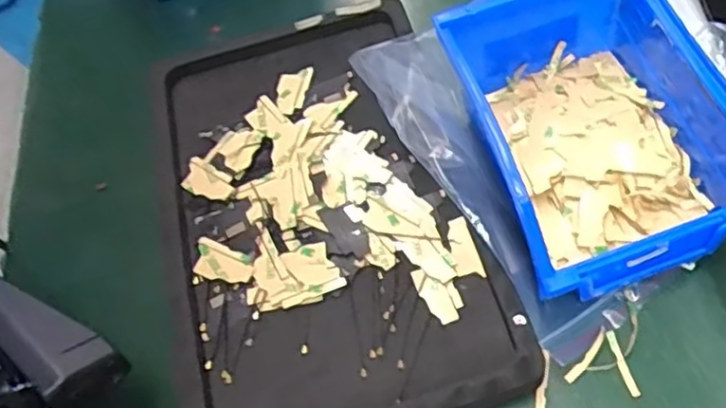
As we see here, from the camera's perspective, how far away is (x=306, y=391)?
0.306 m

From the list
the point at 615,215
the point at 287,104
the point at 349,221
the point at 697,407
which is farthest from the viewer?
the point at 287,104

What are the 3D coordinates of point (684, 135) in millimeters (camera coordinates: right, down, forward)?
(158, -34, 317)

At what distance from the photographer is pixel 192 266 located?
1.163 feet

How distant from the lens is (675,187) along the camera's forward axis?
309 millimetres

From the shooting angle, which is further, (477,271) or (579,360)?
(477,271)

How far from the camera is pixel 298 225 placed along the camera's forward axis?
0.349 metres

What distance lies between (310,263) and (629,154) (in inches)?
6.47

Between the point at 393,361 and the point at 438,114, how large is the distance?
13.5cm

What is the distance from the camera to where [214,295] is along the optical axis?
343 millimetres

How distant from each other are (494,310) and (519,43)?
0.139 metres

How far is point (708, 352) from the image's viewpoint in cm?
28.8

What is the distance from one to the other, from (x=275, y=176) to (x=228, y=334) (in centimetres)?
8.8

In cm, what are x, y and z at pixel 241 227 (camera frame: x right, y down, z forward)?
(-6.2, 1.2, 35.8)

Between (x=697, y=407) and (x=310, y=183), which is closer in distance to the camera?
(x=697, y=407)

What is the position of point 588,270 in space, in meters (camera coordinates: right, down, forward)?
(0.098, 0.029, 0.284)

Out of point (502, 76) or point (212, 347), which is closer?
point (212, 347)

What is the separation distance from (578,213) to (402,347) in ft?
0.342

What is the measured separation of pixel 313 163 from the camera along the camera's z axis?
1.204 ft

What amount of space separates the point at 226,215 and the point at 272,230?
0.028m

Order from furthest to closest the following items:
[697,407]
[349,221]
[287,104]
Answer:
[287,104] → [349,221] → [697,407]

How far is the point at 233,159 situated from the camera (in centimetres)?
38.3

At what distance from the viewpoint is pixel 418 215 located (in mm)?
340
